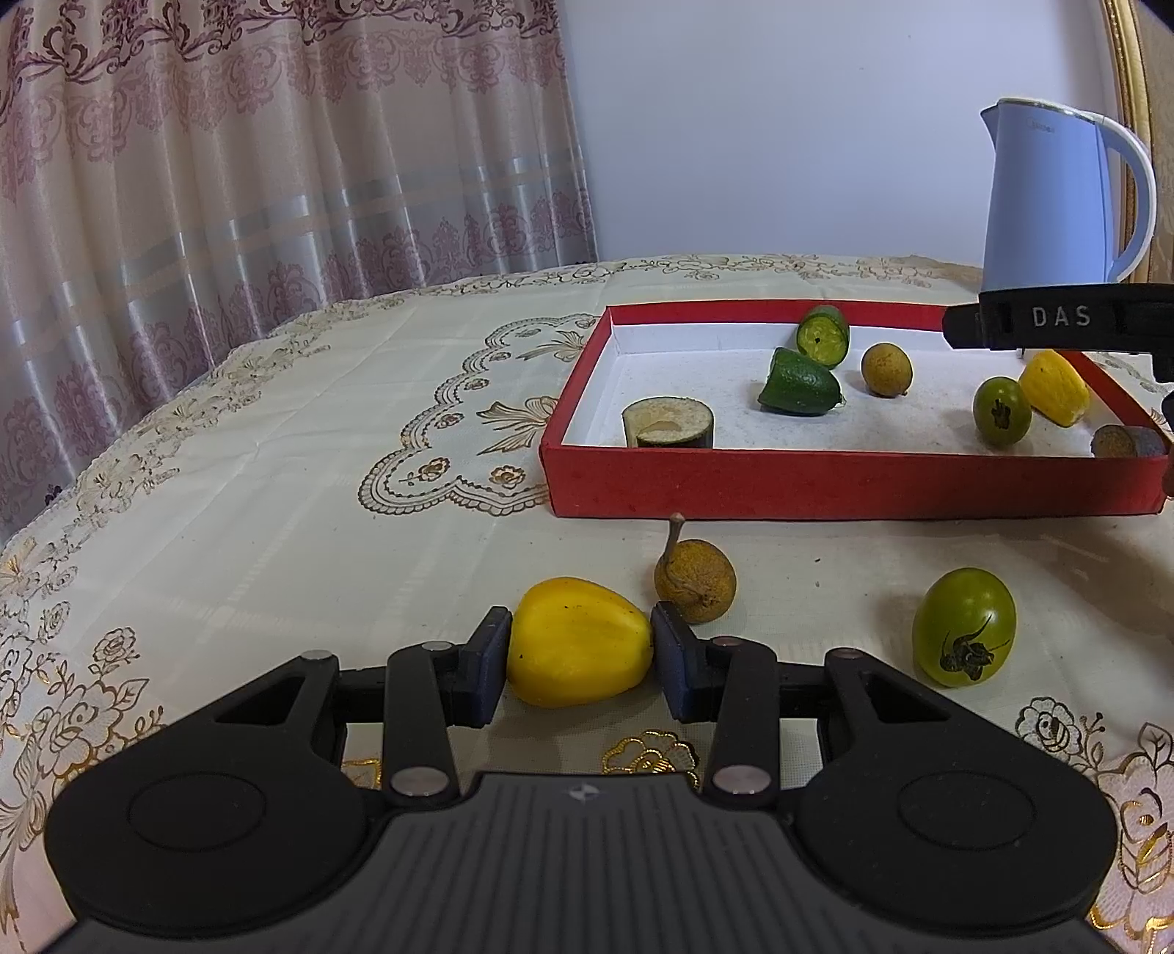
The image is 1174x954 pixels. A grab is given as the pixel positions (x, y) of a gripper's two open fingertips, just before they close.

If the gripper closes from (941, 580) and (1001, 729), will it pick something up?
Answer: Yes

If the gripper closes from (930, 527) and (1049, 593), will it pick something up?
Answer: No

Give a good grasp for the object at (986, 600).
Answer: [[883, 610], [1025, 688]]

